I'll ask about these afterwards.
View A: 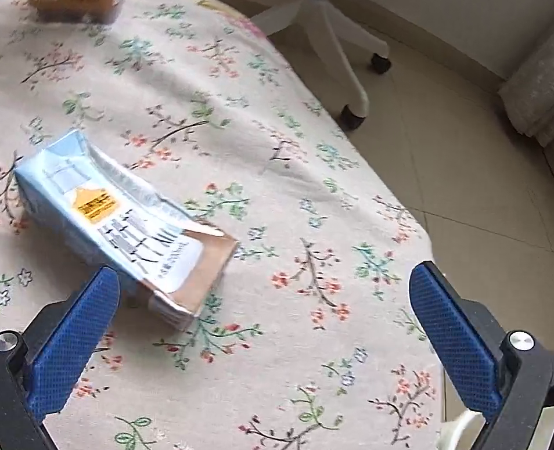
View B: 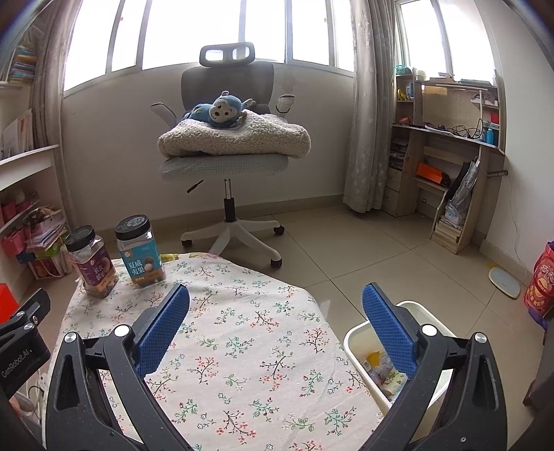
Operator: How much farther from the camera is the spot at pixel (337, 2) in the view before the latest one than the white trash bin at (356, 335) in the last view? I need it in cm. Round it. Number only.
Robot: 66
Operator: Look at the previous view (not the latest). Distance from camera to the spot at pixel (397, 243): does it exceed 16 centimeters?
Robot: Yes.
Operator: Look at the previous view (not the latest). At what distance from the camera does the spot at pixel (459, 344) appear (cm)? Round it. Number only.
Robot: 8
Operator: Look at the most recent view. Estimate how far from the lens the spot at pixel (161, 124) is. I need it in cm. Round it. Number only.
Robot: 103
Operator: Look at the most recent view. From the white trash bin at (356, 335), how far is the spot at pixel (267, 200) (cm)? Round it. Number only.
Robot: 122
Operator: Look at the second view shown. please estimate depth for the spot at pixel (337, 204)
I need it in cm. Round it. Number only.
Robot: 168
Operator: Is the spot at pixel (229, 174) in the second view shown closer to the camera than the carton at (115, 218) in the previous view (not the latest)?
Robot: No.
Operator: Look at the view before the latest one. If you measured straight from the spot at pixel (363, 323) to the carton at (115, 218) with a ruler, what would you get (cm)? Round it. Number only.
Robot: 16
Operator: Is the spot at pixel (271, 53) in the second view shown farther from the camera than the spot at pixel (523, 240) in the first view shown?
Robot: Yes.
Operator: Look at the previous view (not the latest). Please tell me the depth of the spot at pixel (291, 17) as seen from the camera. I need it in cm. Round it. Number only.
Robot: 67
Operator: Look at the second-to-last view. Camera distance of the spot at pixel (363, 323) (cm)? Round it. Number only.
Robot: 22
